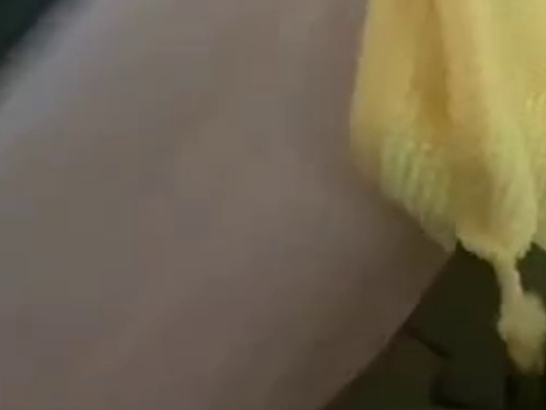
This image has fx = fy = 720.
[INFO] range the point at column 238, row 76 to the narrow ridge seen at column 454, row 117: 3.5 centimeters
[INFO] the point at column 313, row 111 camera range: 11.5 centimeters
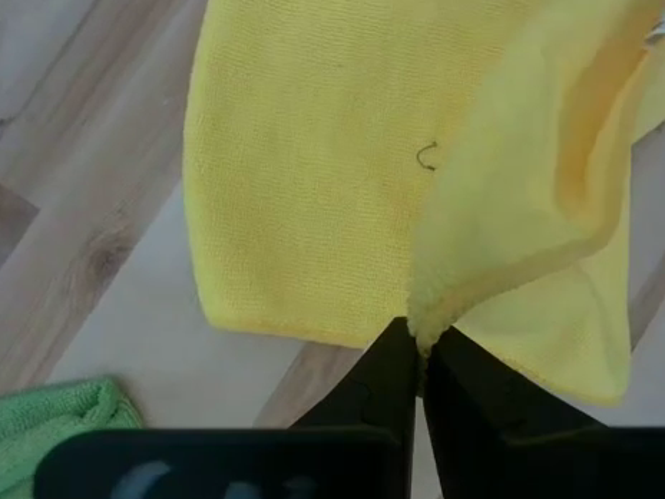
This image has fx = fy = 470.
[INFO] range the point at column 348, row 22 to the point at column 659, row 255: 18.3 centimeters
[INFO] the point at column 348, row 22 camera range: 21.1 centimeters
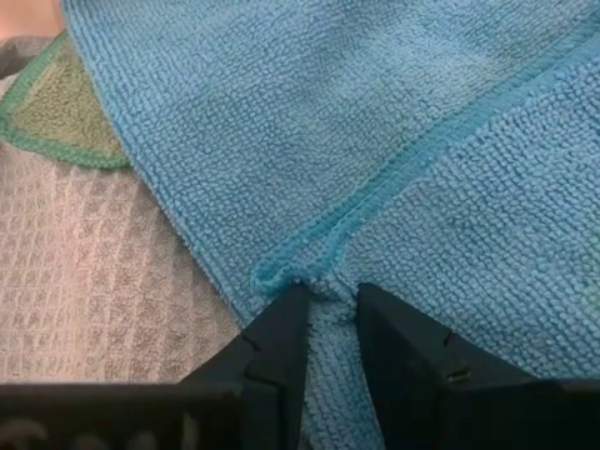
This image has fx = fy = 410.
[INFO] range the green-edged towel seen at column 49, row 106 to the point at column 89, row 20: 3.7 centimeters
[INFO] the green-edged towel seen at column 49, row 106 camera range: 13.6 centimeters
